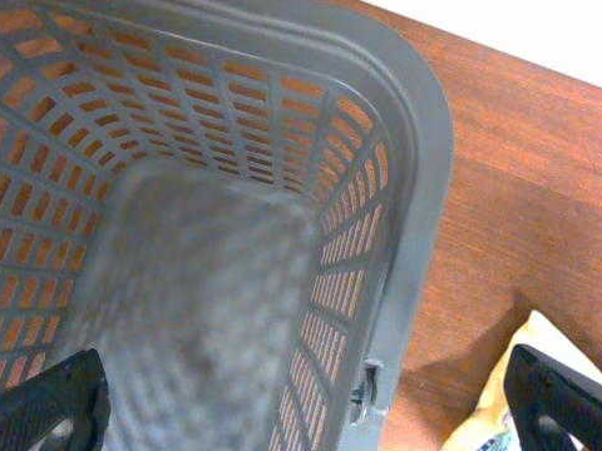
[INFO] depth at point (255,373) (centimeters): 40.9
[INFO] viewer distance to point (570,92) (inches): 19.3
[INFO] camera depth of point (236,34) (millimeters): 204
